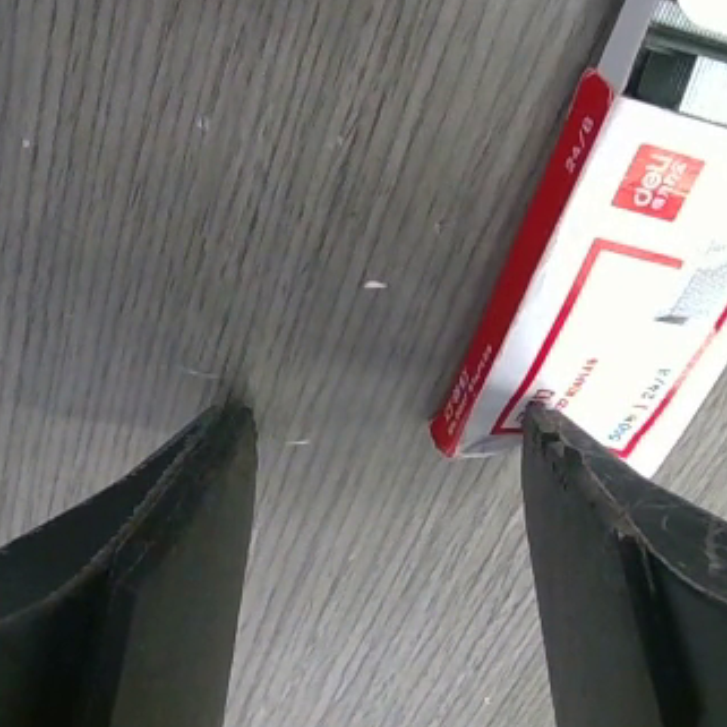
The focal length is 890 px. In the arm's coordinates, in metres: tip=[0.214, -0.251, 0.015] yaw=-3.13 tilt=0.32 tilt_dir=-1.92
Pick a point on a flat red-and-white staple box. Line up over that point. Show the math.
Flat red-and-white staple box: pixel (639, 275)
Going straight down, the gripper lands at: (379, 402)
Offset right in the image ≈ 0.037 m
Offset up in the image ≈ 0.030 m
Image right, in the arm's axes = (cos(yaw), sin(yaw)) = (cos(-3.13), sin(-3.13)) = (-1.000, -0.012)
Image up, in the arm's axes = (-sin(yaw), cos(yaw)) = (0.012, -1.000)
Move = offset right × image right + offset up × image up = 0.037 × (-1.000, -0.012) + 0.030 × (0.012, -1.000) = (-0.037, -0.030) m
Goal = tip + move = (0.214, -0.251) + (-0.037, -0.030) = (0.177, -0.281) m
Distance to move = √((-0.037)² + (-0.030)²) = 0.048 m
Lined up before the move (within 0.02 m)? 0.048 ≥ 0.02, so no
